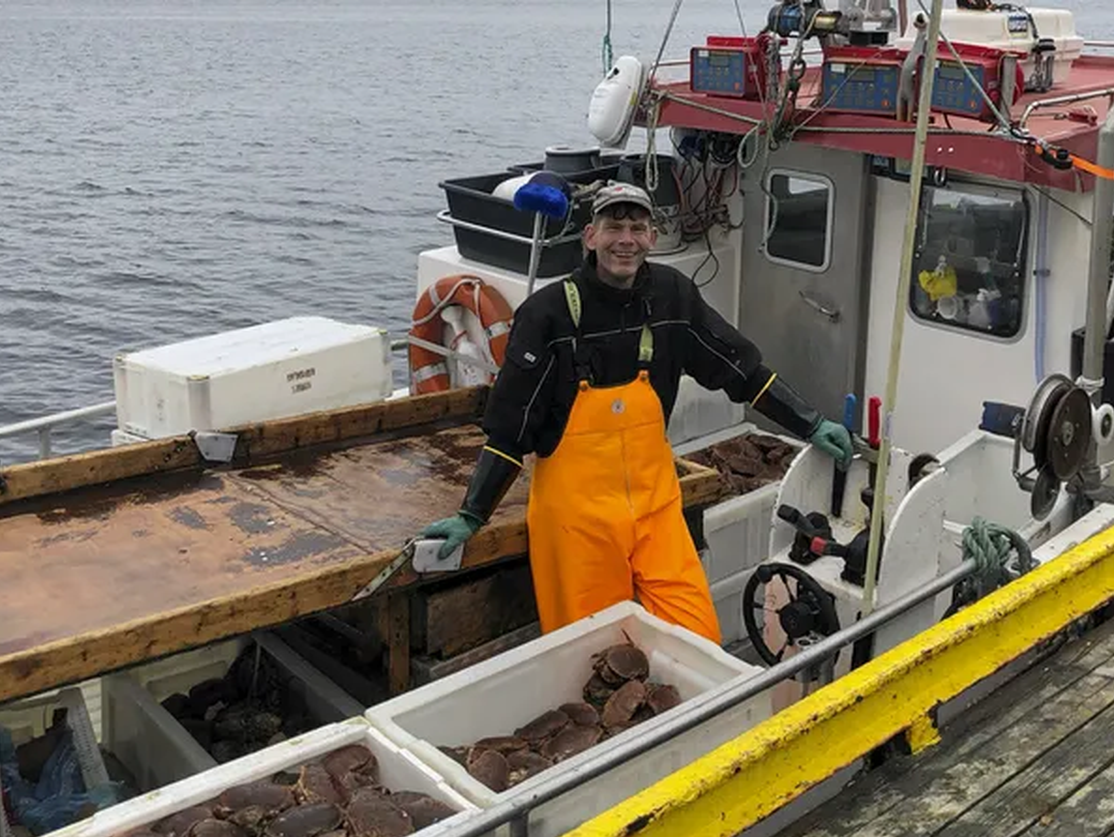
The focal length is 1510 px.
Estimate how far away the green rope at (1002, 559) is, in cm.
502.7
